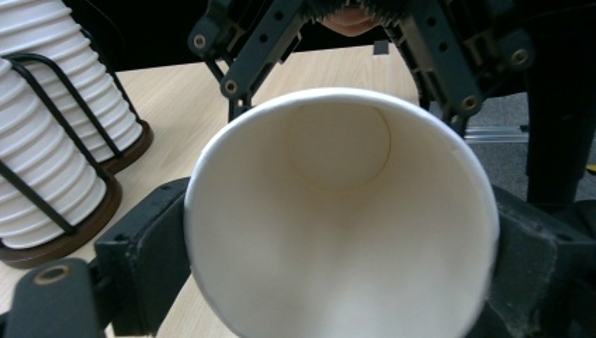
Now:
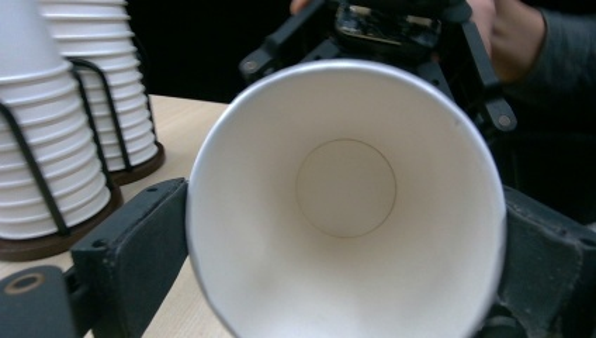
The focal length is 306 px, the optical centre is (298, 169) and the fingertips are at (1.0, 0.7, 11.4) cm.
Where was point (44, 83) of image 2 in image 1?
out of view
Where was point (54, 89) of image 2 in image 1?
[2, 94]
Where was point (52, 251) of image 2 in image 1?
[65, 252]
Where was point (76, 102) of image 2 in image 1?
[33, 101]
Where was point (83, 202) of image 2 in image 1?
[80, 198]
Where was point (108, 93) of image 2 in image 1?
[68, 83]
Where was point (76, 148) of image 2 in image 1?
[52, 148]
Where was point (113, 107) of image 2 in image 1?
[78, 97]
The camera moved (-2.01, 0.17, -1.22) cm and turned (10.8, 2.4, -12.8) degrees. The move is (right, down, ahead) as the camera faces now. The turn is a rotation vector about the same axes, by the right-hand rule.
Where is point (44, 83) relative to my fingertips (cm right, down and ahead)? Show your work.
Same point in image 1: out of view, so can't triangulate
Depth ≈ 20.8 cm
Right of the camera = (x - centre x) · depth / focal length = (44 - 298) · 20.8 / 306 = -17.3 cm
Down from the camera = (y - centre y) · depth / focal length = (83 - 169) · 20.8 / 306 = -5.8 cm
From the fingertips = (right, down, depth) - fingertips = (-17.3, -5.8, 20.8) - (1.0, 0.7, 11.4) = (-18.3, -6.5, 9.4) cm
Would the fingertips close on that exact spot? no
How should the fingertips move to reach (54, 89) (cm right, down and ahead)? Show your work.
Same point in image 1: (2, 94)
Lens distortion: small
Without the rotation = (2, 94) rotated by (-10.8, -2.4, 12.8) degrees = (9, 87)
Parallax in x = 9 - 54 = -45 px
Pixels from centre = 9 - 298 = -289 px
Depth = (focal length · move right - pixels from centre · move ahead) / parallax = (306 · (-2.01) - (-289) · (-1.22)) / (-45) = (-615.06 - 352.58) / (-45) = -967.64 / (-45) = 21.5 cm
Right of the camera ≈ -17.3 cm
Down from the camera ≈ -5.7 cm
From the fingertips = (right, down, depth) - fingertips = (-17.3, -5.7, 21.5) - (1.0, 0.7, 11.4) = (-18.3, -6.4, 10.1) cm
Would the fingertips close on that exact spot? no
